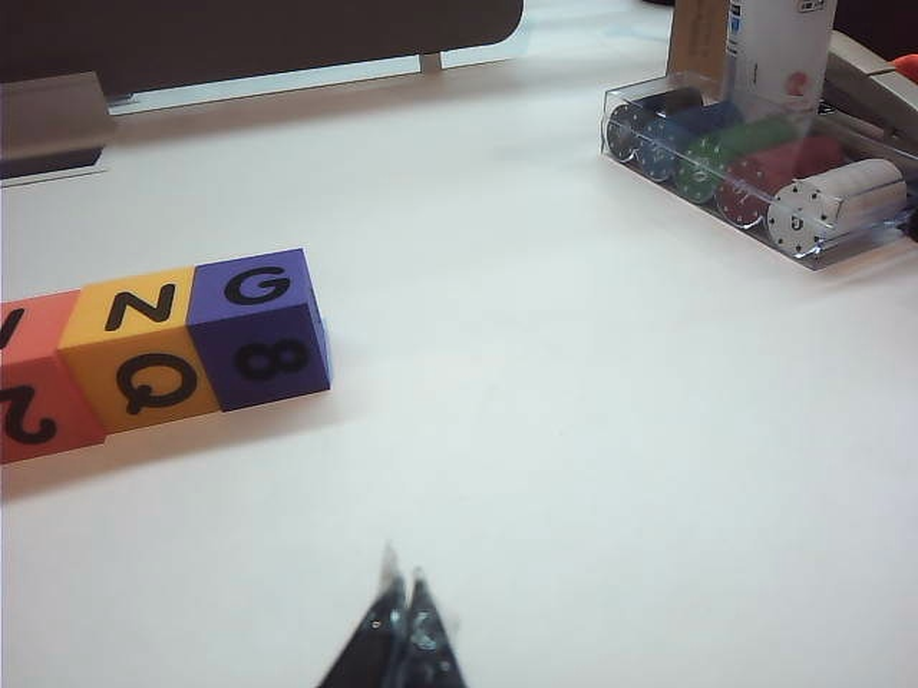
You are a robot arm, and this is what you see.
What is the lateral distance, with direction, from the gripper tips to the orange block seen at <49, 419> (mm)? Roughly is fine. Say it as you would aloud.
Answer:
left by one hundred seventy-five millimetres
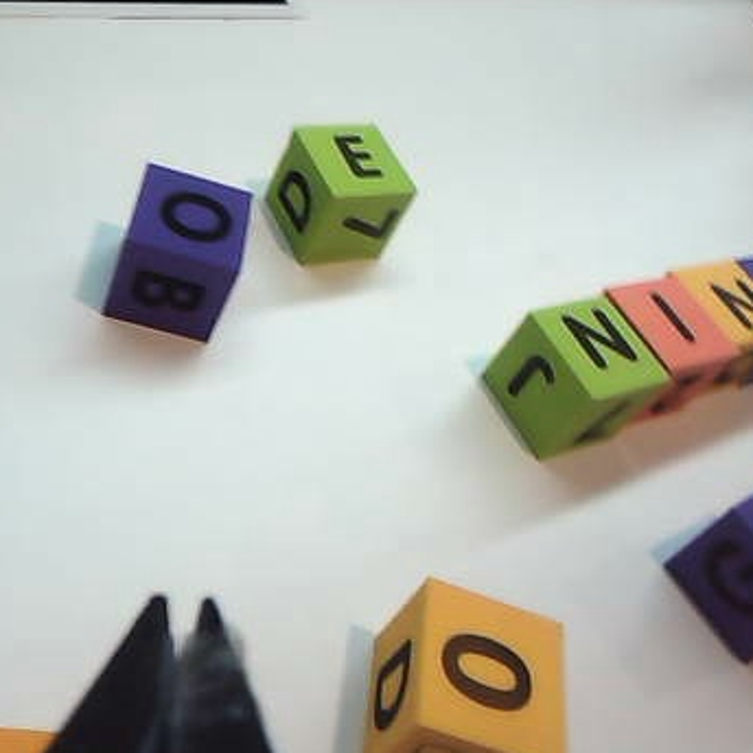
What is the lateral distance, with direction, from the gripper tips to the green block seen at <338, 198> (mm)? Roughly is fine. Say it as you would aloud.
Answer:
right by thirty-five millimetres
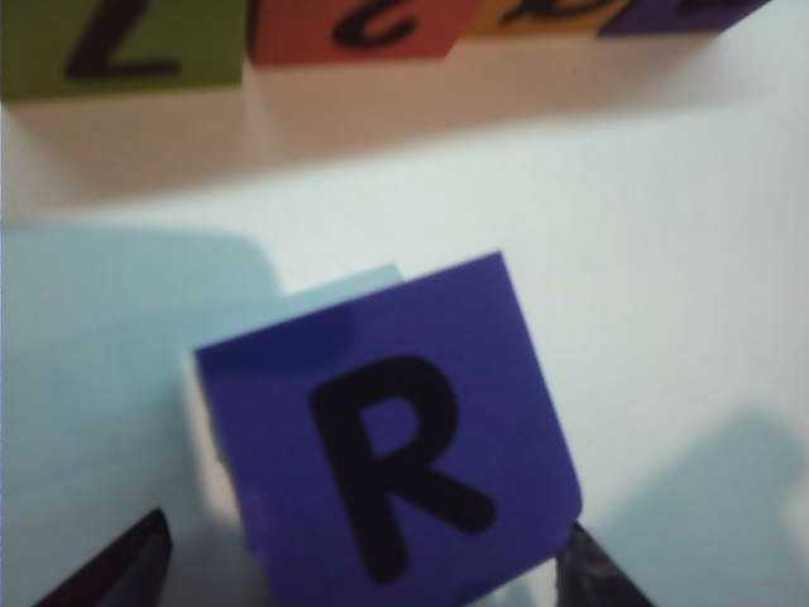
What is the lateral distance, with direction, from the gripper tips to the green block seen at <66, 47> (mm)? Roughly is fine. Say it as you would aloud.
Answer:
left by fifty-six millimetres
